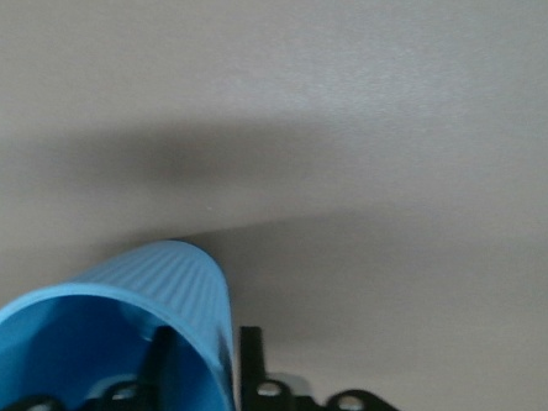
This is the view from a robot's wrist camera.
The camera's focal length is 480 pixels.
Depth estimate for the spot at pixel 514,105, please.
1: 22.7 cm
2: 33.4 cm
1
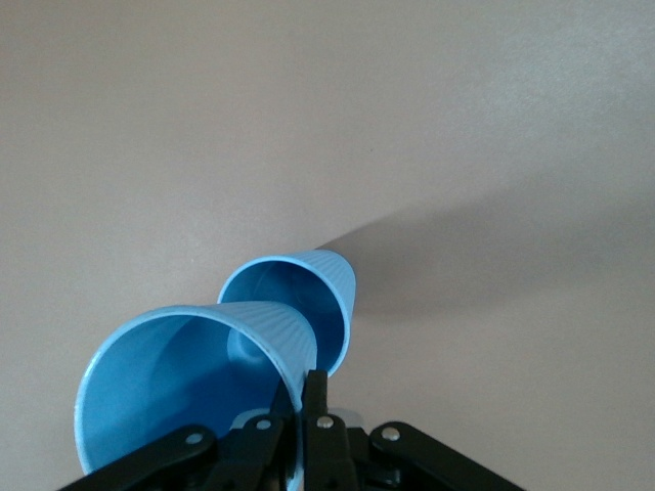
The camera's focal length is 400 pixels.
Depth estimate for the spot at pixel 197,53, please.
1: 20.6 cm
2: 51.8 cm
3: 82.0 cm
4: 32.7 cm
4
